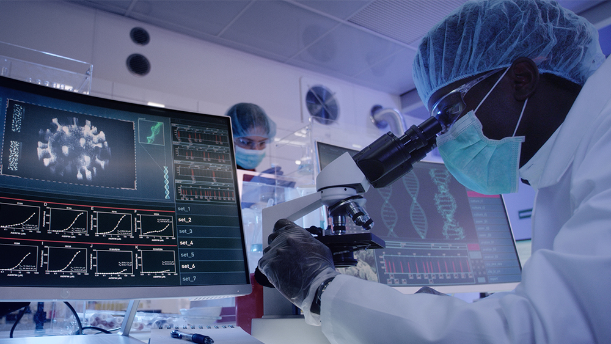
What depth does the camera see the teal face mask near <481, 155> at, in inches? 29.2
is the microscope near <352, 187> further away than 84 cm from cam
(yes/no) No
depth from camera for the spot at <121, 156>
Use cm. 61.1
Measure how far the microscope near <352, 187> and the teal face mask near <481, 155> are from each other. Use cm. 23.8
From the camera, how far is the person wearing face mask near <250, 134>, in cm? 198.0
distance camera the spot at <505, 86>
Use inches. 27.7
